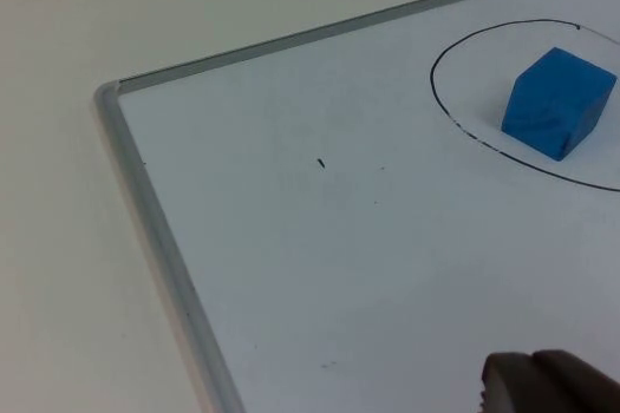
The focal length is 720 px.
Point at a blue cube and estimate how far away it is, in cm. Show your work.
Location: (558, 99)
Edges: (534, 146), (578, 57)
Apparent size = √((578 - 534)² + (146 - 57)²) = 99 px
Physical size ≈ 6.8 cm
Distance from the camera = focal length × physical size / apparent size = 720 × 6.8 / 99 = 49.5 cm
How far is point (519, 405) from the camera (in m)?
0.099
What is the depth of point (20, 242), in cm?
48.6
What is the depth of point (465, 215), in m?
0.491
